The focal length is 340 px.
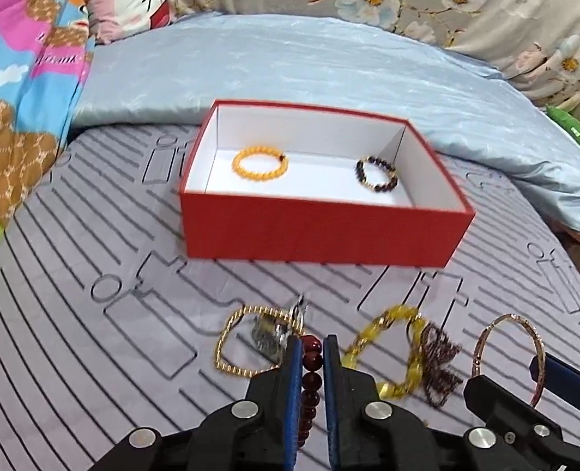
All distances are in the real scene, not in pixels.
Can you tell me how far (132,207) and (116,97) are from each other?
0.747 feet

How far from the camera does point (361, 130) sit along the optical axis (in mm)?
380

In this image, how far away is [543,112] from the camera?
0.979m

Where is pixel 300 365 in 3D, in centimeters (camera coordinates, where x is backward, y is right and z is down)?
(-10.1, 0.3, 4.1)

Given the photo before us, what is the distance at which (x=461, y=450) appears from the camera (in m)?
0.058

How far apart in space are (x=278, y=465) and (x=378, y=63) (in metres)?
0.836

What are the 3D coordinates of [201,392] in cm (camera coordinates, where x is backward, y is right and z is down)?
(-18.5, -5.5, 9.5)

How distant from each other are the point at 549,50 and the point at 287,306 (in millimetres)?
1334

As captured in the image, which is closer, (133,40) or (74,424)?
(74,424)

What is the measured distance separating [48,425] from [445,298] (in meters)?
0.315

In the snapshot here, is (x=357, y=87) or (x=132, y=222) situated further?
(x=357, y=87)

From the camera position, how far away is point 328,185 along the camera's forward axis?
0.355 metres

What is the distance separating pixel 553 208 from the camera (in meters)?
0.475

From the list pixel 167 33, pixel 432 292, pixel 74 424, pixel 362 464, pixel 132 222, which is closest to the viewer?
pixel 362 464

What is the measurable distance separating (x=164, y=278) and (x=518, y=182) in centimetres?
57.2

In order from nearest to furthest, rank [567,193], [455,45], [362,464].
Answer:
[362,464] → [567,193] → [455,45]

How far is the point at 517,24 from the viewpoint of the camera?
0.821 m

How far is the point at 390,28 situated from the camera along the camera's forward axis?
100.4 cm

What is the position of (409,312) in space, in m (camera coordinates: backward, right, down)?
(-0.240, 0.091, 0.058)

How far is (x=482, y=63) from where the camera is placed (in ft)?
3.257

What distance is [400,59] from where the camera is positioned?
851 mm

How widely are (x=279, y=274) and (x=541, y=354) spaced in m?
0.194

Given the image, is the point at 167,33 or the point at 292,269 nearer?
the point at 292,269
